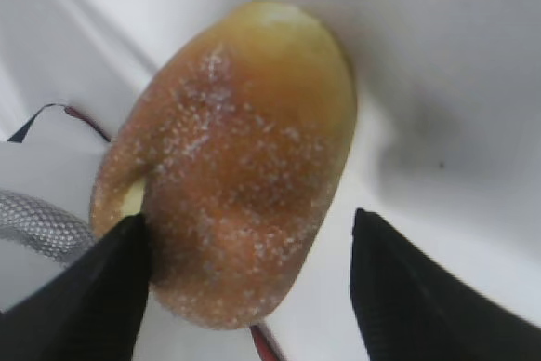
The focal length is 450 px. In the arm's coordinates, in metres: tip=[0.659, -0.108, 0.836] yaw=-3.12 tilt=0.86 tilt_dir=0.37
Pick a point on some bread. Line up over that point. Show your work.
Bread: at (234, 167)
Where the gripper would land: (249, 244)
Gap right in the image ~ -0.001 m
Gap up in the image ~ 0.029 m
Image right, in the arm's axes = (cos(yaw), sin(yaw)) = (cos(-3.12), sin(-3.12)) = (-1.000, -0.022)
Image up, in the arm's axes = (-sin(yaw), cos(yaw)) = (0.022, -1.000)
Move = gap right * image right + gap up * image up = -0.001 * (-1.000, -0.022) + 0.029 * (0.022, -1.000) = (0.002, -0.029) m
New position = tip + move = (0.659, -0.108) + (0.002, -0.029) = (0.661, -0.137) m
Length of the move = sqrt(0.002**2 + (-0.029)**2) = 0.029 m
Lined up to begin with (within 0.02 m)? 0.029 >= 0.02, so no
